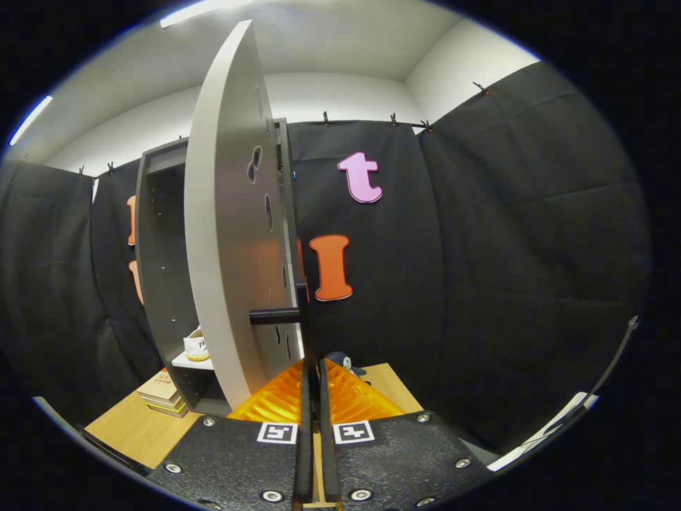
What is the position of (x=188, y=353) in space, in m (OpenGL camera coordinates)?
(-0.362, -0.274, -0.427)

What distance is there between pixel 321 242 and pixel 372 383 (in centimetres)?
68.2

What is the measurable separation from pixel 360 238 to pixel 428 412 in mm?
946

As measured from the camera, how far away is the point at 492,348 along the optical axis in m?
0.777

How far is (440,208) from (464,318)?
0.614 metres

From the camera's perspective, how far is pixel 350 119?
1.157m

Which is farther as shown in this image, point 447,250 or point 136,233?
point 447,250

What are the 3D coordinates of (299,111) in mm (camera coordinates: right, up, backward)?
(-210, 1005, -1143)

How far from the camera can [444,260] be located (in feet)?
3.528

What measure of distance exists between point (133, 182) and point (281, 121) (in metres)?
1.091

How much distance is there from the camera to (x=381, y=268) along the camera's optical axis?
1.006m

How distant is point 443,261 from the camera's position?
107.3 centimetres

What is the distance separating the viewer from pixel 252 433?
5.2 cm

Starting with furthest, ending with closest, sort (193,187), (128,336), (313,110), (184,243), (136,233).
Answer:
(313,110), (128,336), (184,243), (136,233), (193,187)

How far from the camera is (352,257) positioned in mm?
988

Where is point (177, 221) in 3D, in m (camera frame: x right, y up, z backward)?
(-0.489, 0.128, -0.576)

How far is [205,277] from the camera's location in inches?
3.73

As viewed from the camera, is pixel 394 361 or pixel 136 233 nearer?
pixel 136 233

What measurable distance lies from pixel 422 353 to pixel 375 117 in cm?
155.7

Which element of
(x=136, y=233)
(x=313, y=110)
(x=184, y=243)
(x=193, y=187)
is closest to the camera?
(x=193, y=187)

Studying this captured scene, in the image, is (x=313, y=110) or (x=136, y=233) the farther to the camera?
(x=313, y=110)

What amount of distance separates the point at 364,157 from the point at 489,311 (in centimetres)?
97.5

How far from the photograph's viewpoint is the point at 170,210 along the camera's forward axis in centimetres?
53.5
